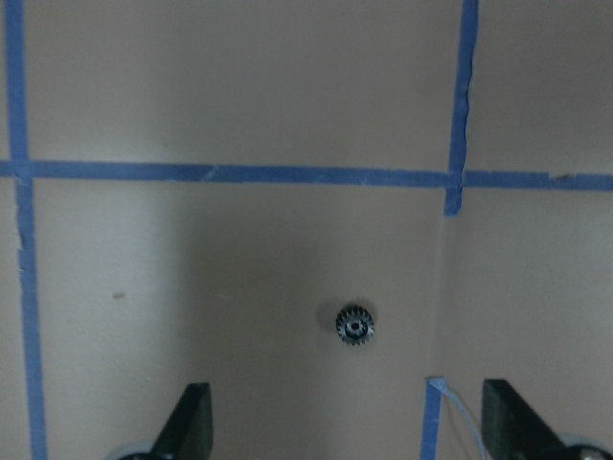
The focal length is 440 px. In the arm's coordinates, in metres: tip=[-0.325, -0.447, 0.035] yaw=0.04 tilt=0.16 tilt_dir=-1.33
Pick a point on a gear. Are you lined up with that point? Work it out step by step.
Gear: pixel (354, 321)
Going straight down, the gripper lands at: (326, 297)
Error right in the picture ~ 0.015 m
Error up in the picture ~ -0.014 m
Picture right, in the arm's axes = (cos(yaw), sin(yaw)) = (cos(0.04), sin(0.04)) = (0.999, 0.040)
Picture up, in the arm's axes = (-sin(yaw), cos(yaw)) = (-0.040, 0.999)
Move = error right * picture right + error up * picture up = 0.015 * (0.999, 0.040) + (-0.014) * (-0.040, 0.999) = (0.016, -0.013) m
Goal = tip + move = (-0.325, -0.447) + (0.016, -0.013) = (-0.309, -0.460) m
Distance to move = sqrt(0.016**2 + (-0.013)**2) = 0.021 m
Lined up (within 0.02 m)? 0.021 >= 0.02, so no
